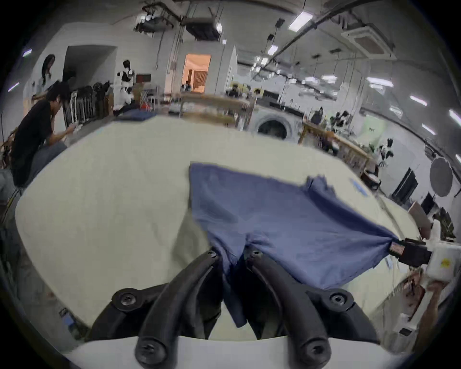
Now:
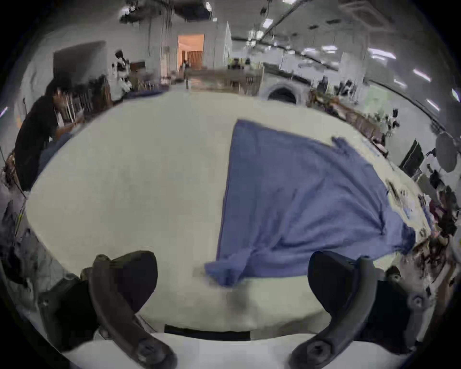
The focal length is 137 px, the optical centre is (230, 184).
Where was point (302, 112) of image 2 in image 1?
[286, 150]
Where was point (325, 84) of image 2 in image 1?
[321, 115]
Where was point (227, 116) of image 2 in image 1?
[195, 158]
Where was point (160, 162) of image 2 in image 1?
[112, 210]
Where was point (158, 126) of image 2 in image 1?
[125, 165]
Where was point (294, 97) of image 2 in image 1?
[285, 129]
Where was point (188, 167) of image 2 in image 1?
[132, 222]
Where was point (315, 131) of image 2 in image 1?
[292, 175]
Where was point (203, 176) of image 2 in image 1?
[141, 234]
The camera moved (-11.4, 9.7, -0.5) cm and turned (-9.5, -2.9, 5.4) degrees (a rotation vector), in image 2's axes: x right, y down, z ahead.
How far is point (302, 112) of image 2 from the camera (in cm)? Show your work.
In image 1: (286, 150)
Lens distortion: too large to triangulate
Depth by eye ≈ 77.1 cm
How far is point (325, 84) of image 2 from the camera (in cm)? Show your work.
In image 1: (321, 115)
Lens distortion: too large to triangulate
Depth by eye ≈ 141.2 cm
